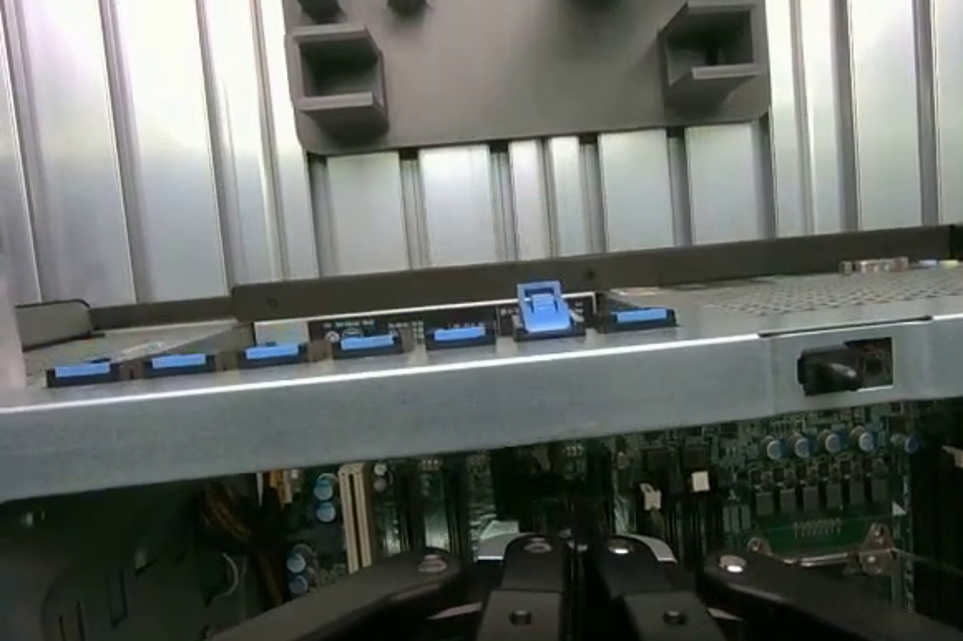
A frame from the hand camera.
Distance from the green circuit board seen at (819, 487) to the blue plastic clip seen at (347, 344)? I'd say 233 mm.
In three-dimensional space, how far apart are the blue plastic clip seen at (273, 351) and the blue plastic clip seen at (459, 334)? The distance is about 41 mm.
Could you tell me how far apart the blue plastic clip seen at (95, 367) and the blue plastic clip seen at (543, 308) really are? Close to 101 mm.
